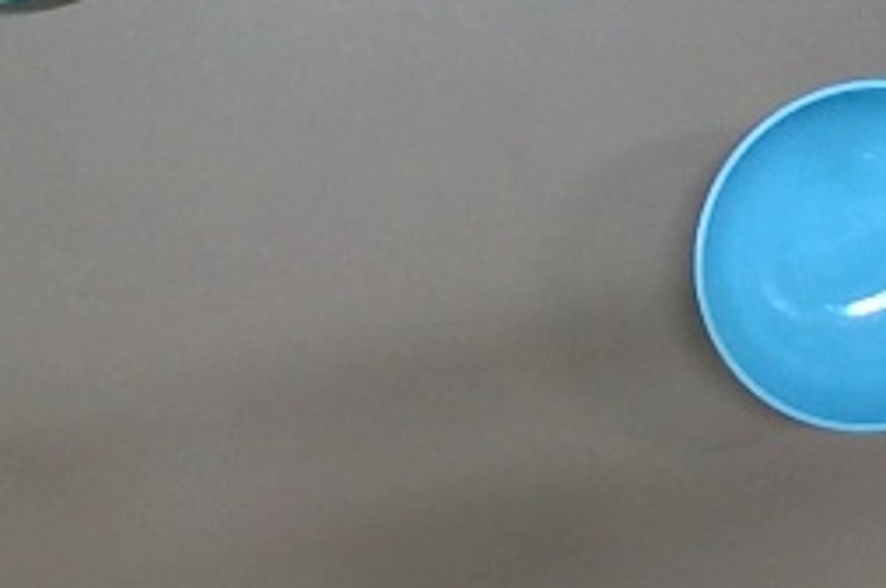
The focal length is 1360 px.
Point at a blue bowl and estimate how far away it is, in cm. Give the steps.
Location: (877, 225)
Edges: (871, 82), (871, 428)
Size in the image = 428 - 82 = 346 px
Real size ≈ 13.5 cm
Distance from the camera = focal length · real size / size in the image = 1360 · 13.5 / 346 = 53.1 cm
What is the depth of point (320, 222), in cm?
56.3
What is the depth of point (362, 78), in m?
0.549
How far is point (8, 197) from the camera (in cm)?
56.3
